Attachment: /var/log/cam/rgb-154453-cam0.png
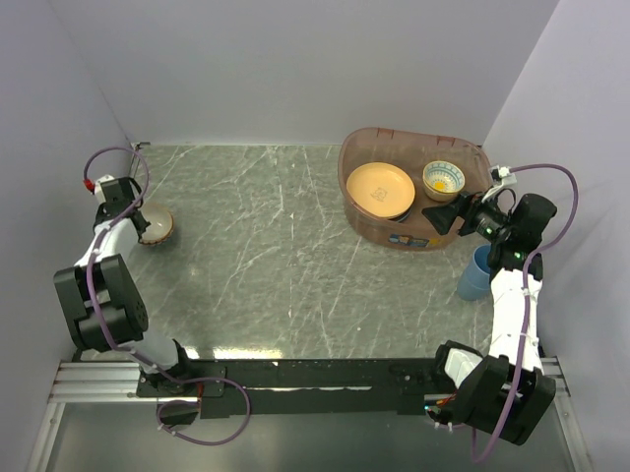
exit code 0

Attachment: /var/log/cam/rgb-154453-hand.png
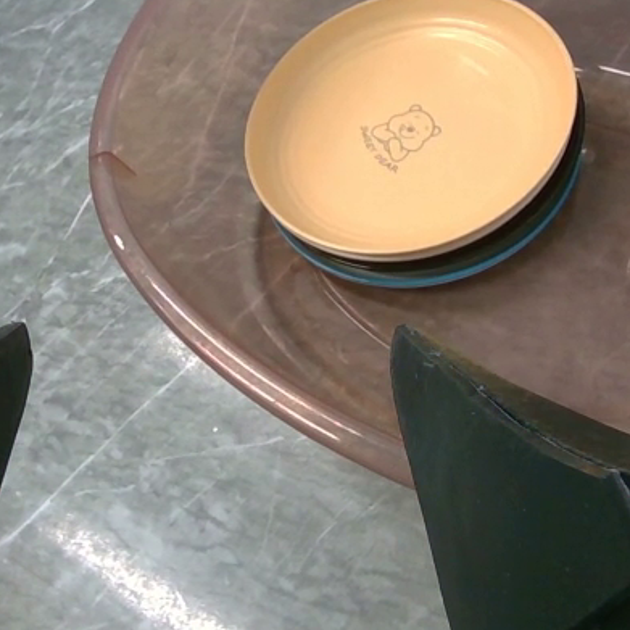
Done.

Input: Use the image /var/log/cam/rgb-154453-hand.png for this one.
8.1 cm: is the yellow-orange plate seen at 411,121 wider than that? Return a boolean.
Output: True
